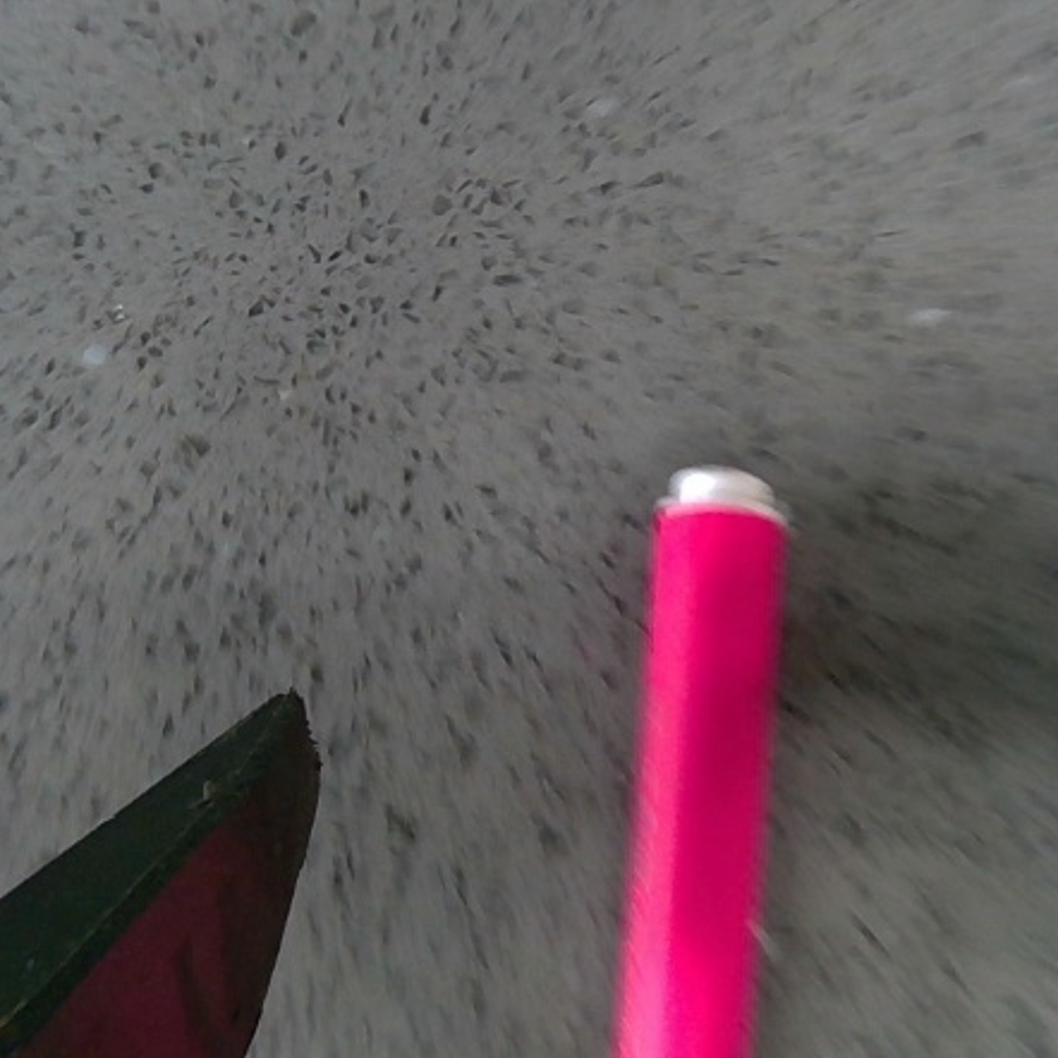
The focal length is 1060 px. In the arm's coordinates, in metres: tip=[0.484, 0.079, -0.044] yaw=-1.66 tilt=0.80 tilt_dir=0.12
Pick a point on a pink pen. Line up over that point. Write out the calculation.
Pink pen: pixel (697, 748)
Spot straight below the gripper: (761, 730)
Offset right in the picture ≈ -0.008 m
Offset up in the picture ≈ -0.003 m
Picture right, in the arm's axes = (cos(yaw), sin(yaw)) = (cos(-1.66), sin(-1.66)) = (-0.089, -0.996)
Picture up, in the arm's axes = (-sin(yaw), cos(yaw)) = (0.996, -0.089)
Move = offset right · picture right + offset up · picture up = -0.008 · (-0.089, -0.996) + (-0.003) · (0.996, -0.089) = (-0.002, 0.008) m
Target = tip + move = (0.484, 0.079) + (-0.002, 0.008) = (0.482, 0.087) m
Length of the move = √((-0.002)² + 0.008²) = 0.008 m
Lined up to begin with (within 0.02 m)? 0.008 < 0.02, so yes
